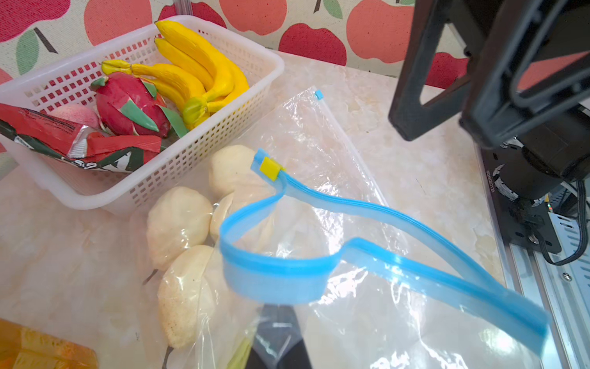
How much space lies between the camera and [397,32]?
60.3cm

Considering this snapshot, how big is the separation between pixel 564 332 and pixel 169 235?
1.512 feet

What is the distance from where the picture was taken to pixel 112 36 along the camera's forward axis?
0.512 meters

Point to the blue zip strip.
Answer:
[273,279]

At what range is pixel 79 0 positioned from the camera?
1.408ft

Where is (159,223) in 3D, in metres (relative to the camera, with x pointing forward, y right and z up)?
(0.279, -0.148, -0.039)

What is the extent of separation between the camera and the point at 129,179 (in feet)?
0.855

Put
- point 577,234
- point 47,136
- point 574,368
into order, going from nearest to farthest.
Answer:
point 47,136 → point 574,368 → point 577,234

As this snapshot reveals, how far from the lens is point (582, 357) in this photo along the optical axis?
1.064ft

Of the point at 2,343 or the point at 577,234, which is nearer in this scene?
the point at 2,343

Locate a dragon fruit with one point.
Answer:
(132, 105)

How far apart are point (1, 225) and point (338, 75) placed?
62.6 cm

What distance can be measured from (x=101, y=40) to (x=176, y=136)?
0.986 feet

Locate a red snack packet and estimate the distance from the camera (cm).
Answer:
(42, 125), 23.5 cm

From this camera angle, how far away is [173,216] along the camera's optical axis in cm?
28.3

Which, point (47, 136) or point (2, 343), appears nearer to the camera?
point (2, 343)

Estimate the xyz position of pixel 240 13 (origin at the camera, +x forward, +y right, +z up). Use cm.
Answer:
(66.3, -14.6, 42.8)

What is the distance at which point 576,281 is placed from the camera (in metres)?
0.374

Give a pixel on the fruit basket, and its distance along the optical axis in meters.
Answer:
(273, 68), 0.422 meters

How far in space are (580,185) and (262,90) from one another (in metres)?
0.433

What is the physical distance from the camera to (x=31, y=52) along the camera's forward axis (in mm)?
384
